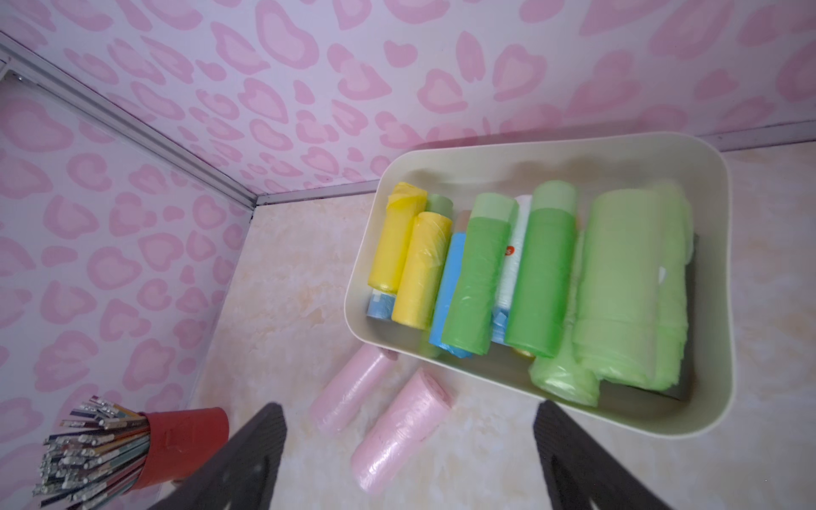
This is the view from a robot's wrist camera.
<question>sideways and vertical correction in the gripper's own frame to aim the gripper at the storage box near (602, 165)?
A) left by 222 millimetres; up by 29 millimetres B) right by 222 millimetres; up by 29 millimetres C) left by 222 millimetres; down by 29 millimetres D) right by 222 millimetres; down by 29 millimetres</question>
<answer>B) right by 222 millimetres; up by 29 millimetres</answer>
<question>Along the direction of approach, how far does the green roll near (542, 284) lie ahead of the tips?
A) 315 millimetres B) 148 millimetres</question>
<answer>B) 148 millimetres</answer>
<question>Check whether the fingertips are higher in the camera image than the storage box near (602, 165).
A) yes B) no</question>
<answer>B) no</answer>
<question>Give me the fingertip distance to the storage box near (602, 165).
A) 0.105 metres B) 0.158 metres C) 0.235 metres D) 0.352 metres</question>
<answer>D) 0.352 metres</answer>
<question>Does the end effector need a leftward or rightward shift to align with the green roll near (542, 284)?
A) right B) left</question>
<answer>A) right</answer>
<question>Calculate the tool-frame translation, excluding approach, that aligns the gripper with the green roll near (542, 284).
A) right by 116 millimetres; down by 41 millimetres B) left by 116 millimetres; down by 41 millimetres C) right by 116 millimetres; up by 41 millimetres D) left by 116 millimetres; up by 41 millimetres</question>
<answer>A) right by 116 millimetres; down by 41 millimetres</answer>
